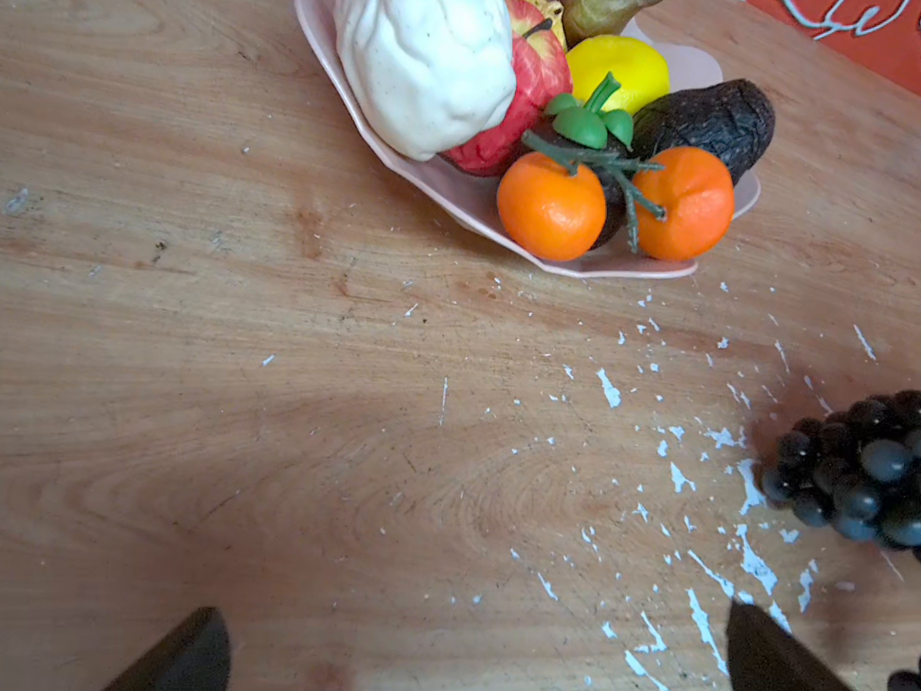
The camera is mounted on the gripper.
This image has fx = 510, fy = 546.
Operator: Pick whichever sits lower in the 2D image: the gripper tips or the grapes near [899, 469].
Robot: The gripper tips
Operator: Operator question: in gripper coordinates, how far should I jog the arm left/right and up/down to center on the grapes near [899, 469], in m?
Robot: Right 0.195 metres, down 0.064 metres
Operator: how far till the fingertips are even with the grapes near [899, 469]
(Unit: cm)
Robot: 11.9 centimetres
